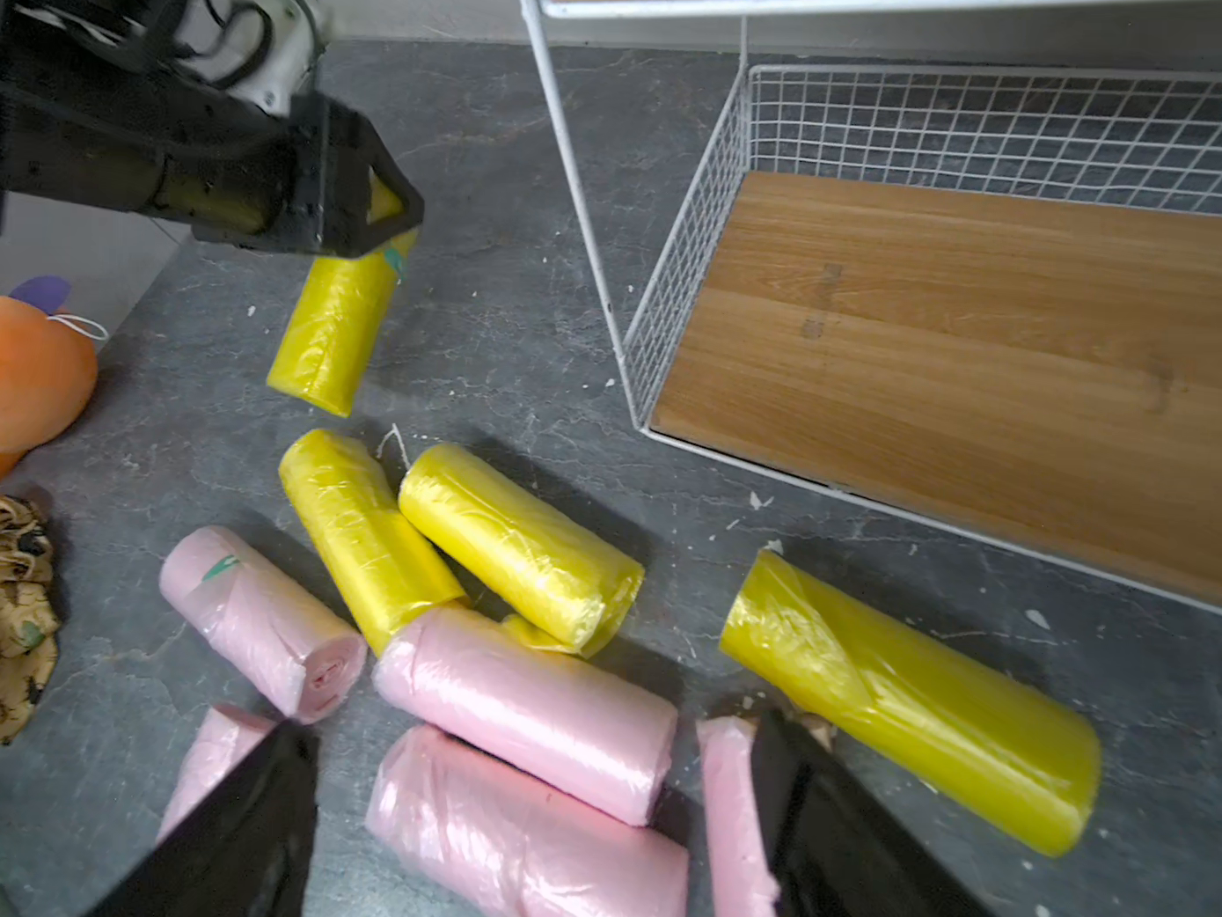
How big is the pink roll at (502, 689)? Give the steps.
True size ≈ 13.6 cm
Opposite edges: (395, 636), (666, 771)
Apparent size = √((666 - 395)² + (771 - 636)²) = 303 px
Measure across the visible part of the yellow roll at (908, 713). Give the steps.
True size ≈ 4.6 cm
Opposite edges: (884, 754), (947, 648)
Apparent size = √((947 - 884)² + (754 - 648)²) = 123 px
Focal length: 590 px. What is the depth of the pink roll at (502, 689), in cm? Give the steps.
Depth = focal length × true size / apparent size = 590 × 13.6 / 303 = 26.5 cm
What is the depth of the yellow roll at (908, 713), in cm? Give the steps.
Depth = focal length × true size / apparent size = 590 × 4.6 / 123 = 22.1 cm
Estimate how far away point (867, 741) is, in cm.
23.7
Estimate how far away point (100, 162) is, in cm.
20.9
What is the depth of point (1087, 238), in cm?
31.9
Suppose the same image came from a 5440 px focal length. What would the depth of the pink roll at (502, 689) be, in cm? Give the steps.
Depth = focal length × true size / apparent size = 5440 × 13.6 / 303 = 244.2 cm
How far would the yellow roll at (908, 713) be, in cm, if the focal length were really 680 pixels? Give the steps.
Depth = focal length × true size / apparent size = 680 × 4.6 / 123 = 25.4 cm
